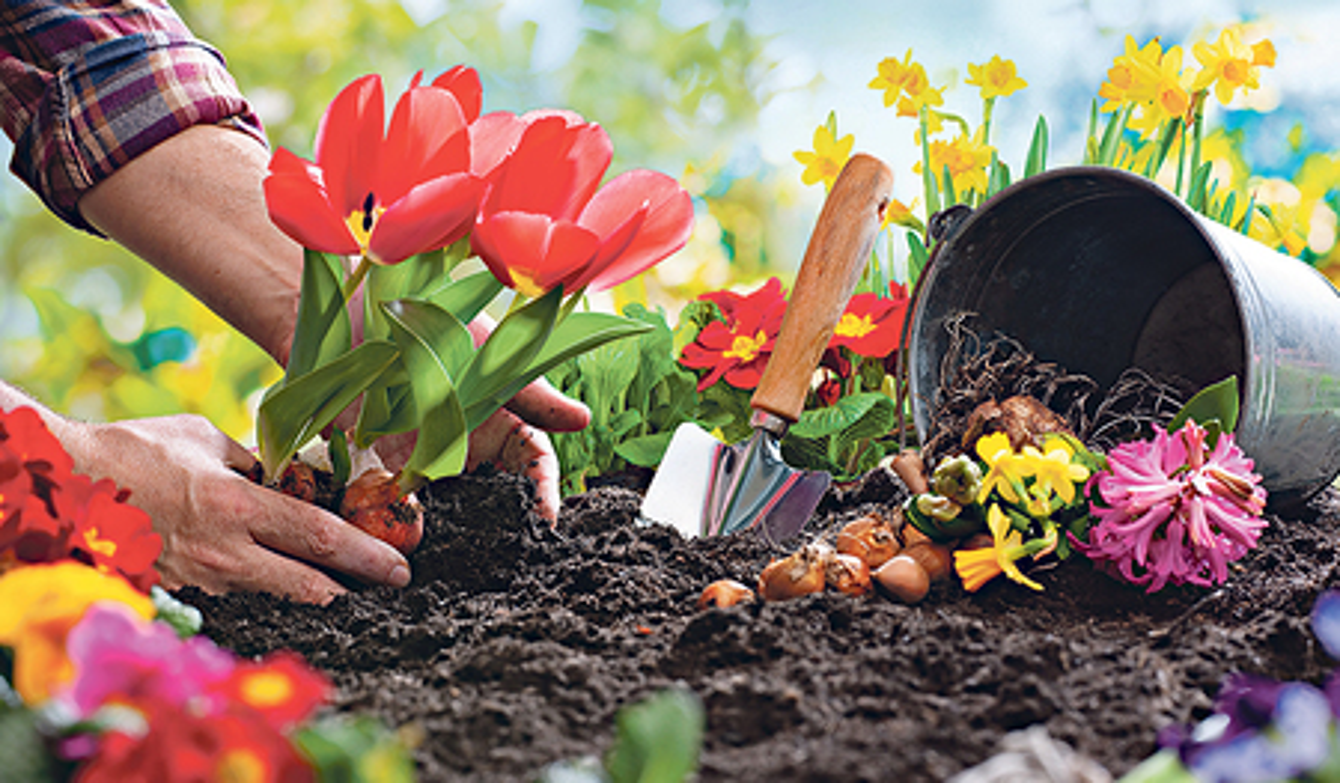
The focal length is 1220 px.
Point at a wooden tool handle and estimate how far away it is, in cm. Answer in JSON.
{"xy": [826, 284], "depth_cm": 64.1}
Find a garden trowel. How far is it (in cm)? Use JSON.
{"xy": [781, 391], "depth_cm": 63.7}
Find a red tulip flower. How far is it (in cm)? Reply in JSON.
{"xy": [382, 174], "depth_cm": 44.3}
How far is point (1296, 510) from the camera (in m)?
0.627
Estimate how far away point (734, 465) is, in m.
0.654
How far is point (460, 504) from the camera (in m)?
0.564
